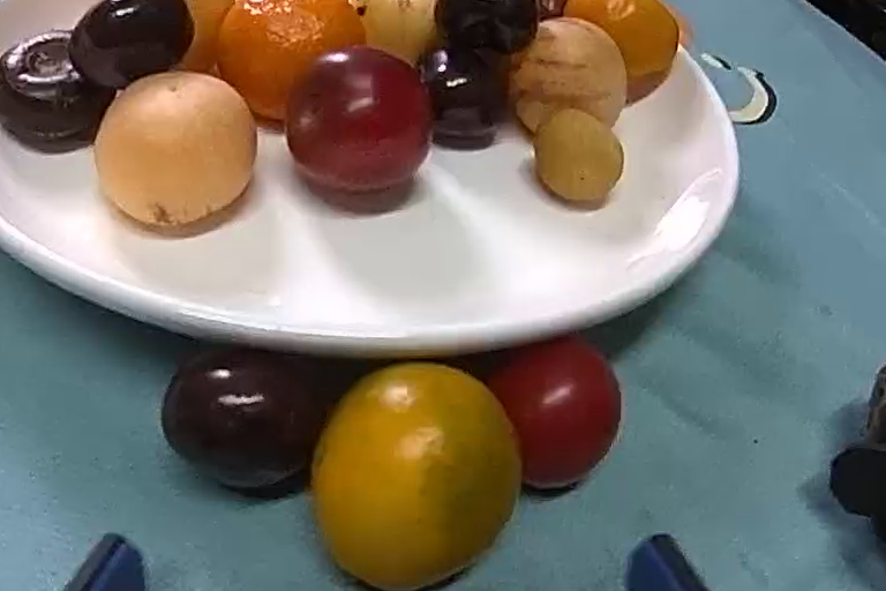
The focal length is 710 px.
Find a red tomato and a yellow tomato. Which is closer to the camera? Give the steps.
Red tomato: pixel (560, 395), depth ≈ 13.7 cm
Yellow tomato: pixel (419, 453), depth ≈ 11.5 cm
Depths: 11.5 < 13.7
Closer to the camera: yellow tomato
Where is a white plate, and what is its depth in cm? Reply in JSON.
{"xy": [477, 264], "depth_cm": 18.6}
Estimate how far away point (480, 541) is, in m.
0.12
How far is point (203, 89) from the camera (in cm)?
16.9
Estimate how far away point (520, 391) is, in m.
0.14
